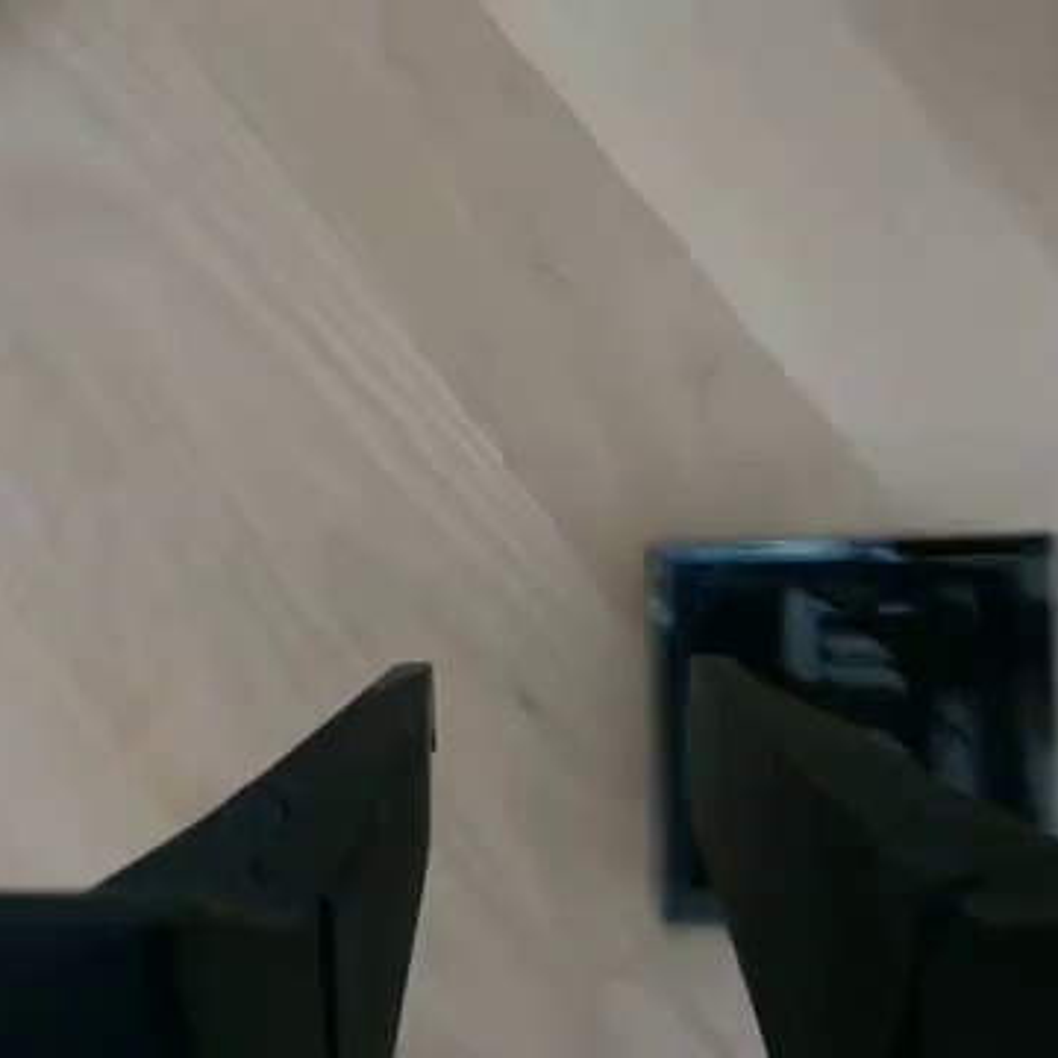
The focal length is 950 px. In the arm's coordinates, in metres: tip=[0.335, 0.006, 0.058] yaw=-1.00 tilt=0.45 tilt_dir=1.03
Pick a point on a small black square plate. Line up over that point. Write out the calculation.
Small black square plate: pixel (897, 630)
Spot straight below the gripper: (590, 649)
Offset right in the picture ≈ 0.049 m
Offset up in the picture ≈ 0.004 m
Picture right, in the arm's axes = (cos(yaw), sin(yaw)) = (cos(-1.00), sin(-1.00)) = (0.540, -0.841)
Picture up, in the arm's axes = (-sin(yaw), cos(yaw)) = (0.841, 0.540)
Move = offset right × picture right + offset up × picture up = 0.049 × (0.540, -0.841) + 0.004 × (0.841, 0.540) = (0.030, -0.039) m
New position = tip + move = (0.335, 0.006) + (0.030, -0.039) = (0.365, -0.033) m
Distance to move = √(0.030² + (-0.039)²) = 0.049 m
Lined up before moving (within 0.02 m)? 0.049 ≥ 0.02, so no
